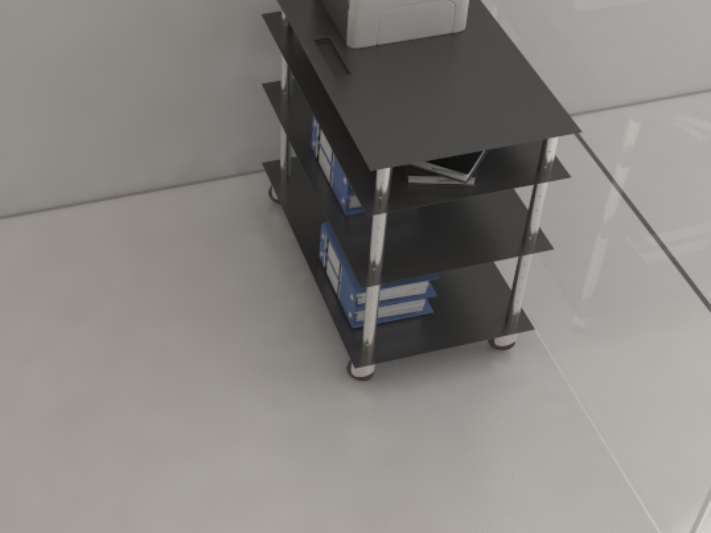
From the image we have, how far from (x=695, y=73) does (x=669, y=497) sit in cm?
112

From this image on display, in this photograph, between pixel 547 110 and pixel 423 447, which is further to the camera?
pixel 423 447

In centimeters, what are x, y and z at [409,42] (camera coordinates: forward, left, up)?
(330, -14, 61)

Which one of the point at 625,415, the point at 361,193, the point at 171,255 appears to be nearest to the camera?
the point at 361,193

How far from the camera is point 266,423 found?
337cm

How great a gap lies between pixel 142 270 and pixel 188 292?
0.19m

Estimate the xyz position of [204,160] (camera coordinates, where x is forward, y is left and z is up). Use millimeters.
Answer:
(4101, 530, 369)

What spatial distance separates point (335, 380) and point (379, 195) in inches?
29.0

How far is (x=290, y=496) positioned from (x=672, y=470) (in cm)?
101

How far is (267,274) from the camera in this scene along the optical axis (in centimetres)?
383

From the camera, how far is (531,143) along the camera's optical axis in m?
3.23

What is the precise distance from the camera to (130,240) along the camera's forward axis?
3916mm

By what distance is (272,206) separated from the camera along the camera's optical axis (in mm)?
4079

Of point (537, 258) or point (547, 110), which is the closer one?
point (547, 110)

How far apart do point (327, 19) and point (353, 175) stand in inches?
21.2

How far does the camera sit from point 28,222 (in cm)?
395

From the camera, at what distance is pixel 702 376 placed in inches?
112

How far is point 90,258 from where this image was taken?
3.84 metres

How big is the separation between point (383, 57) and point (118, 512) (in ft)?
4.70

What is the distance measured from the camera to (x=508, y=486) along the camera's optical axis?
3.26 metres

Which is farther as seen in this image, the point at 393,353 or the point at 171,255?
the point at 171,255

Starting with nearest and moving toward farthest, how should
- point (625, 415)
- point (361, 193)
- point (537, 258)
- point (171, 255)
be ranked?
1. point (361, 193)
2. point (625, 415)
3. point (537, 258)
4. point (171, 255)

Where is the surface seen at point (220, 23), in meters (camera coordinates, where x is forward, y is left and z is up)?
(3.76, 0.43, 0.77)
